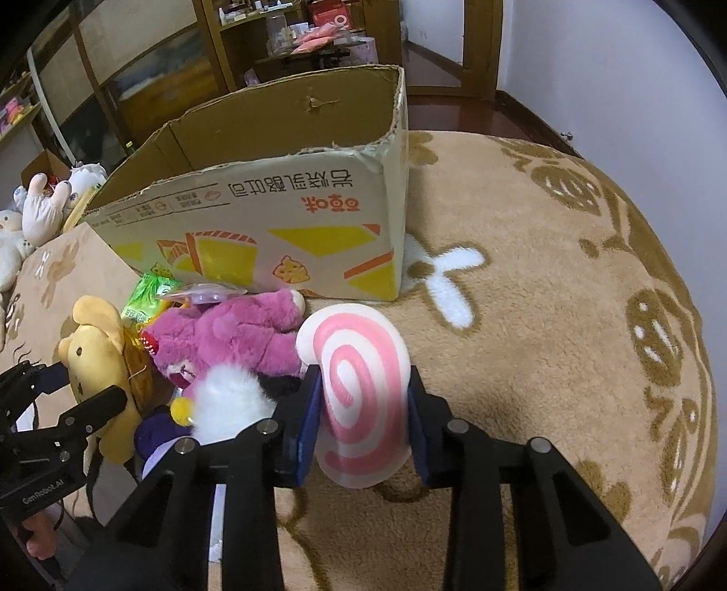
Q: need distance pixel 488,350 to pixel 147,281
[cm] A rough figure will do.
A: about 26 centimeters
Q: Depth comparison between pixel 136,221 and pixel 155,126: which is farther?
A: pixel 155,126
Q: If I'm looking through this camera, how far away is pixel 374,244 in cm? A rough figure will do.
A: about 14 centimeters
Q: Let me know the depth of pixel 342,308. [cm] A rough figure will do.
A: about 12 centimeters
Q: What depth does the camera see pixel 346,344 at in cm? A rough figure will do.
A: about 11 centimeters
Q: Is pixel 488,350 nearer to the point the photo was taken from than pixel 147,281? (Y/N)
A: Y
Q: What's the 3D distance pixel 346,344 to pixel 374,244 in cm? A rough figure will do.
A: about 5 centimeters
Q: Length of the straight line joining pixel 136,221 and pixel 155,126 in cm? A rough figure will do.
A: about 151 centimeters
